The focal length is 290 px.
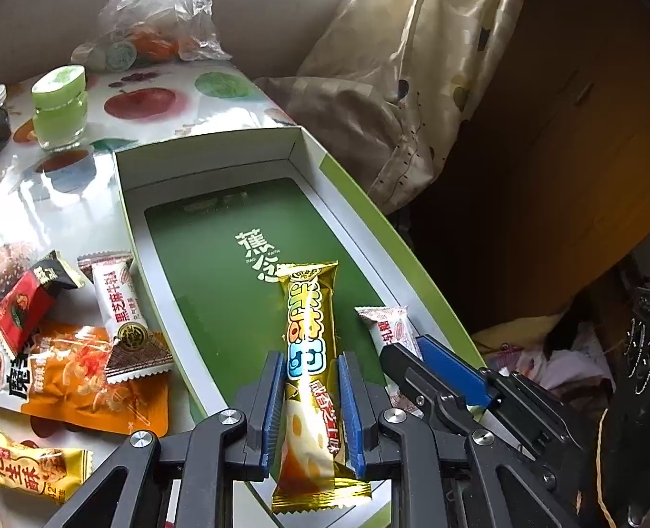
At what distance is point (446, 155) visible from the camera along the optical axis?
0.549 m

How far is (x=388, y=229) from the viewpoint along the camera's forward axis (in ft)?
0.624

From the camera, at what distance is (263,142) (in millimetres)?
211

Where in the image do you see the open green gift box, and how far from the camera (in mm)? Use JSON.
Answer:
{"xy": [361, 195], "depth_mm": 199}

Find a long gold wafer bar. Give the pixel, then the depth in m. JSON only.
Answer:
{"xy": [308, 348], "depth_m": 0.113}

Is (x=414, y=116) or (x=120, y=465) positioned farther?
(x=414, y=116)

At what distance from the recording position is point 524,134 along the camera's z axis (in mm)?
569

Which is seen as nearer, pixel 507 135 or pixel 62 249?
pixel 62 249

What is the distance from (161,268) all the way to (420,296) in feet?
0.525

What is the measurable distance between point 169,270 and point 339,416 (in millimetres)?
118

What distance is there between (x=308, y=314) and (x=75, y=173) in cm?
21.0

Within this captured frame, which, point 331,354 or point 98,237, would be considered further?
point 98,237

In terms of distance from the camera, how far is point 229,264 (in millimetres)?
166

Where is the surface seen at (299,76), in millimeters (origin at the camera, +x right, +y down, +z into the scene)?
(-48, -398, 528)

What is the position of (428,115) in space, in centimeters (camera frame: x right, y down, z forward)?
(20.0, -28.7, 48.7)

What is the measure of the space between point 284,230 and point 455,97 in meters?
0.498

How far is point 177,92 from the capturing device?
26.4 centimetres

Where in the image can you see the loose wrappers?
(44,348)

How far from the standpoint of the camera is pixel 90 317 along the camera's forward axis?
11.5 centimetres

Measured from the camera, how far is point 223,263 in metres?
0.165
